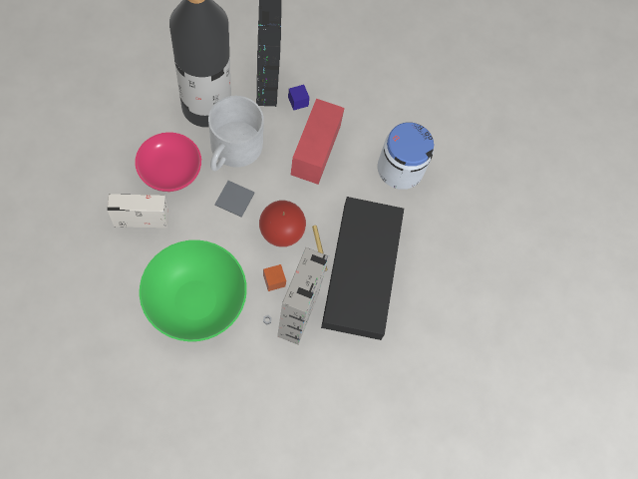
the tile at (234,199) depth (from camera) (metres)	1.30
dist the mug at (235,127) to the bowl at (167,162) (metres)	0.13
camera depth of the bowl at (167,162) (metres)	1.31
